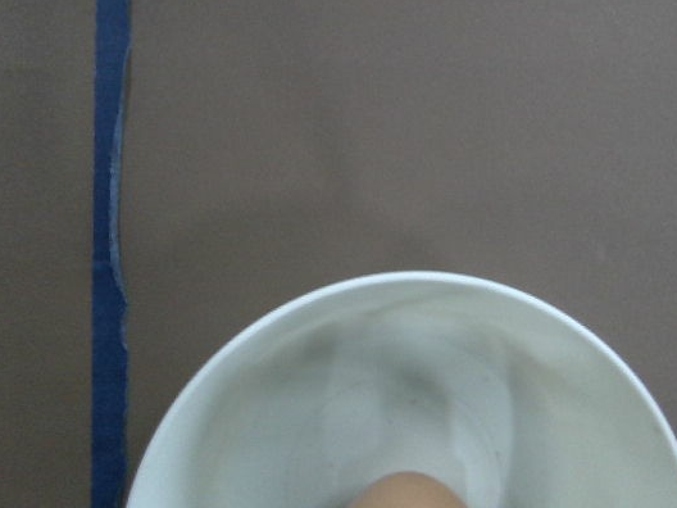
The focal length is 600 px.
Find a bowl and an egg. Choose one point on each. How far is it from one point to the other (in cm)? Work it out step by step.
Bowl: at (273, 426), depth ≈ 16.0 cm
Egg: at (413, 502), depth ≈ 15.7 cm
Difference across the image ≈ 4.2 cm
Depth difference = 16.0 − 15.7 = 0.3 cm
Total distance = √(difference across the image² + depth difference²) = √(4.2² + 0.3²) = 4.2 cm
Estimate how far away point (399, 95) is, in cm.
17.4
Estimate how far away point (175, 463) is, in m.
0.140
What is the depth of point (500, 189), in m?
0.175
